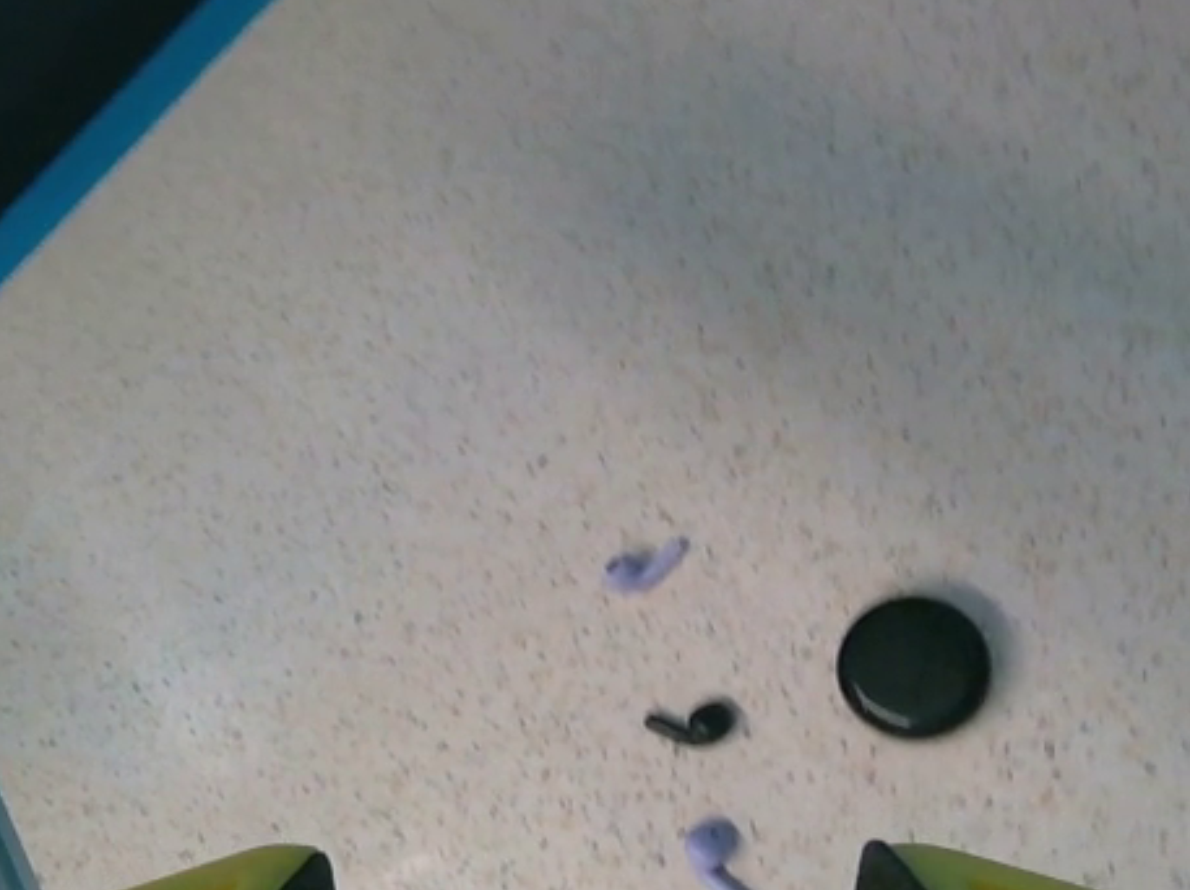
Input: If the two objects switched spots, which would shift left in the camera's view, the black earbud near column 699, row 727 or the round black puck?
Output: the round black puck
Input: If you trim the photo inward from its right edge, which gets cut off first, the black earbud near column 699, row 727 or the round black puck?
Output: the round black puck
